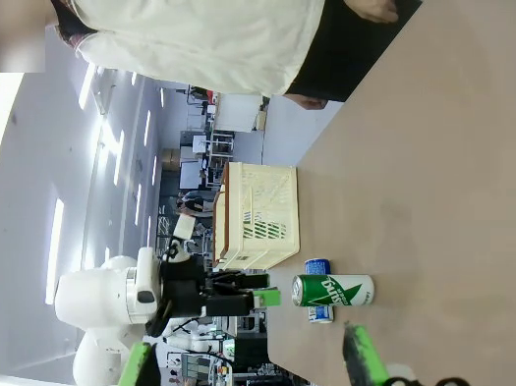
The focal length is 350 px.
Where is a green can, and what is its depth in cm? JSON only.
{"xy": [312, 290], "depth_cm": 55.6}
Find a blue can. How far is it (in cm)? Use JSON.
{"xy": [320, 314], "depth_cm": 74.2}
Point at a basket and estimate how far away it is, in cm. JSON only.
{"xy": [256, 210], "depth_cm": 94.9}
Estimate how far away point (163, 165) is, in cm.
486.0
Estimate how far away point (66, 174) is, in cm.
305.9
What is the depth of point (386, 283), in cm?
53.8
